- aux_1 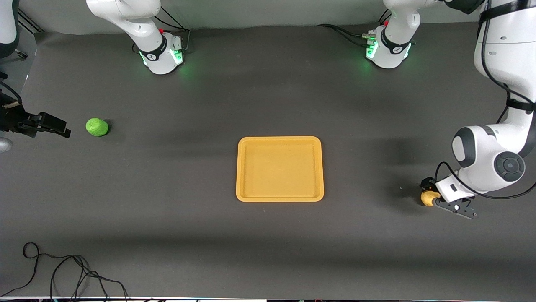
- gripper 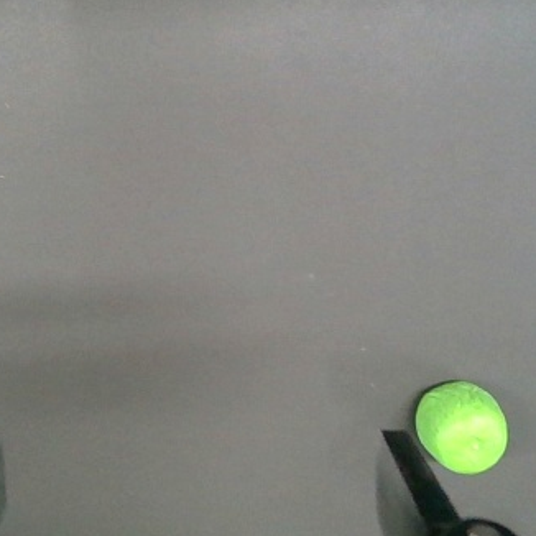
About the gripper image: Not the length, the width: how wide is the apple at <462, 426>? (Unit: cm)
That'd be about 7.5 cm.
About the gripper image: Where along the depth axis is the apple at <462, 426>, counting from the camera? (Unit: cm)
Maybe 53.6 cm.
